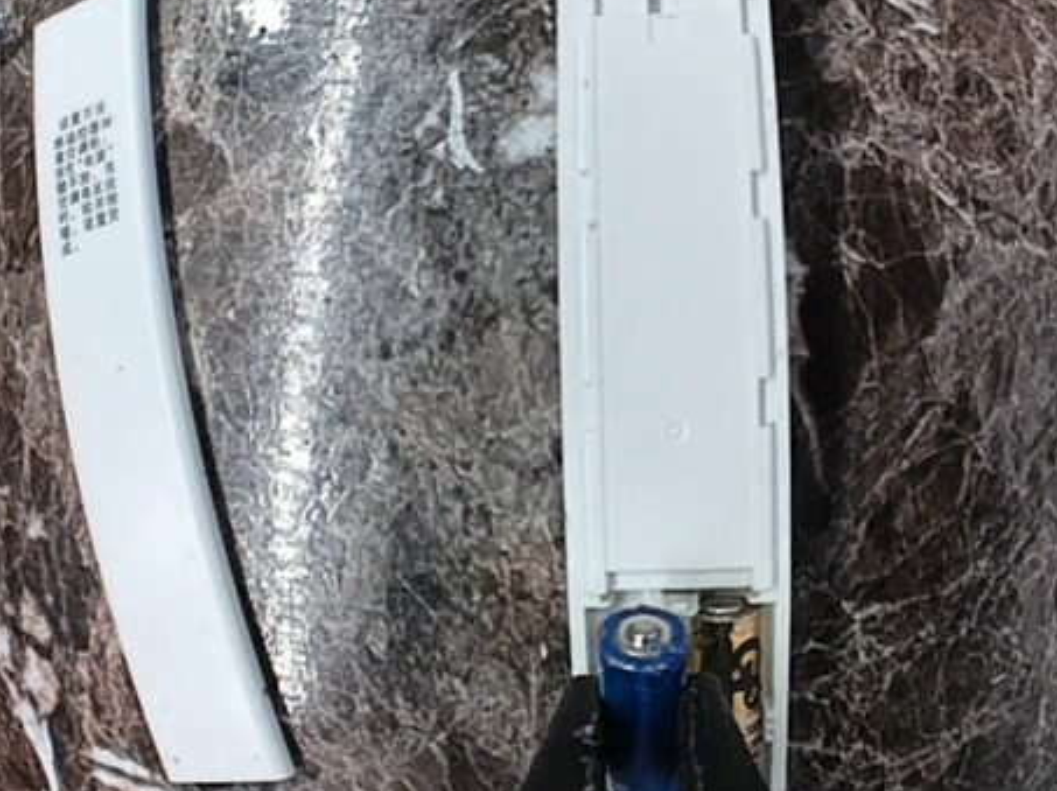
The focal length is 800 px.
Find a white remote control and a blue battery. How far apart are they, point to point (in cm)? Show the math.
White remote control: at (673, 276), depth ≈ 10.0 cm
Blue battery: at (640, 722), depth ≈ 8.3 cm
Offset across the image ≈ 5.1 cm
Depth offset = 10.0 − 8.3 = 1.7 cm
Straight-line distance = √(offset across the image² + depth offset²) = √(5.1² + 1.7²) = 5.4 cm
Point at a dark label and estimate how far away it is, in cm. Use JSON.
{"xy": [87, 176], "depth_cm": 12.0}
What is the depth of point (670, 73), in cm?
10.2
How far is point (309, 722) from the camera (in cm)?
11.8
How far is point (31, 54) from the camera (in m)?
0.13
